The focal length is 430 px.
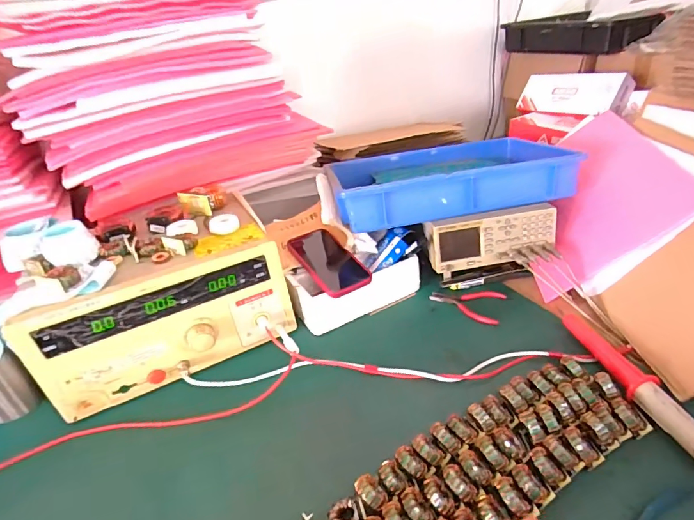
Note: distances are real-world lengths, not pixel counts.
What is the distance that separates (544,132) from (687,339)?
0.535 meters

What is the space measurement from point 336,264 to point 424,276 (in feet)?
0.519

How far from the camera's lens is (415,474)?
0.430 meters

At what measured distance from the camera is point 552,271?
637 mm

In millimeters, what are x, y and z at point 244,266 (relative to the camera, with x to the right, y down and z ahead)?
(-138, 9, 608)

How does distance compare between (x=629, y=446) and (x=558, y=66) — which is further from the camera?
(x=558, y=66)

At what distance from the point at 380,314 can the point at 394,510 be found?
1.130 ft

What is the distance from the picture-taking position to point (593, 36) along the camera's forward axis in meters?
0.971

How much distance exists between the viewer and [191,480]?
0.506 m

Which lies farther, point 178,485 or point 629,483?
point 178,485

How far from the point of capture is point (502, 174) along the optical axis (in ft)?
2.097

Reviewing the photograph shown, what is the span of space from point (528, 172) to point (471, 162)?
222 mm

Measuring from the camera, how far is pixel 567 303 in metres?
0.610

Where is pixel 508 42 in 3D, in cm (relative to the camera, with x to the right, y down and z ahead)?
(47.4, -63.5, 119.7)

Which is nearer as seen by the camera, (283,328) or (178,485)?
(178,485)

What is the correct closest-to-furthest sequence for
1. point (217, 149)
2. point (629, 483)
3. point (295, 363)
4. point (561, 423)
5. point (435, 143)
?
point (629, 483) → point (561, 423) → point (295, 363) → point (217, 149) → point (435, 143)

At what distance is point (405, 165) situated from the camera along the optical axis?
0.875 metres

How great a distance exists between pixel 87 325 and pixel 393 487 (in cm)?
40.4

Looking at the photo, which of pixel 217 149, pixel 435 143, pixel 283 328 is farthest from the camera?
pixel 435 143

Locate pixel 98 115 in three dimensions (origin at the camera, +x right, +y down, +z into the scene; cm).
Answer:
(-37.2, -22.0, 69.2)

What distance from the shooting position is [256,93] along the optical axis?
0.797 m

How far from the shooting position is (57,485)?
509 mm

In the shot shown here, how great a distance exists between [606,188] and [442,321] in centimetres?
45.2
